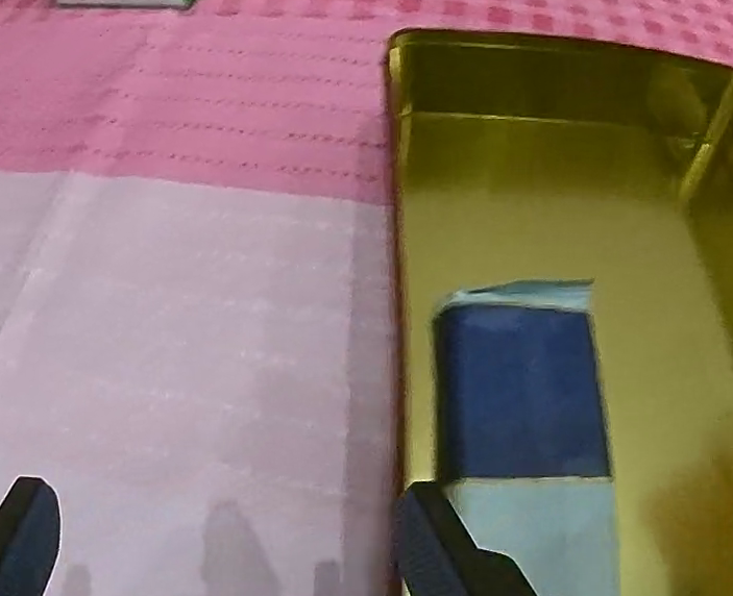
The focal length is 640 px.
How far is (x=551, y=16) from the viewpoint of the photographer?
13.17 inches

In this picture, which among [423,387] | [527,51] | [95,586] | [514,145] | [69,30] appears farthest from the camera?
[69,30]

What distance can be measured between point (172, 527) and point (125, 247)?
4.45 inches

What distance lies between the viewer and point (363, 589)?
17.1 cm

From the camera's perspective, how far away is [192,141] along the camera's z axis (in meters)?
0.269

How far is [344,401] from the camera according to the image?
20.5 centimetres

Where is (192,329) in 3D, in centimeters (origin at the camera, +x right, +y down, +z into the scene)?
(-6.0, 1.1, 21.7)

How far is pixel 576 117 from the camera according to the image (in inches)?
10.84

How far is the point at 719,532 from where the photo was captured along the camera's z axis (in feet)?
0.604

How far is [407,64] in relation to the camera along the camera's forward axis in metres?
0.248

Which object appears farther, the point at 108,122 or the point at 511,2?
the point at 511,2

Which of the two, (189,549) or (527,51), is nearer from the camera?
(189,549)

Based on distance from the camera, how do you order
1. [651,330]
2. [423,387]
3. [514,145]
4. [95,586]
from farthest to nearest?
[514,145]
[651,330]
[423,387]
[95,586]

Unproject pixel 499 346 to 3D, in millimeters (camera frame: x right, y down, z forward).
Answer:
(42, 15, 198)

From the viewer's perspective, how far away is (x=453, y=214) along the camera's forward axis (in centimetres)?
24.6

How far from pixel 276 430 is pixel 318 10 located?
0.784ft

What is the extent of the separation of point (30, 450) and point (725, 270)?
0.276m

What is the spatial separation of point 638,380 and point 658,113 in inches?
5.16

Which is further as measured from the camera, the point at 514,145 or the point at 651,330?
the point at 514,145

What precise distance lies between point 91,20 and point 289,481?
0.969ft

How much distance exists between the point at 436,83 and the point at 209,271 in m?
0.124

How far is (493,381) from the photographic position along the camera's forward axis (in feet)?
0.628

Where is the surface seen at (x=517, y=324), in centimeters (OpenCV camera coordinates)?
(4.9, 0.8, 20.3)
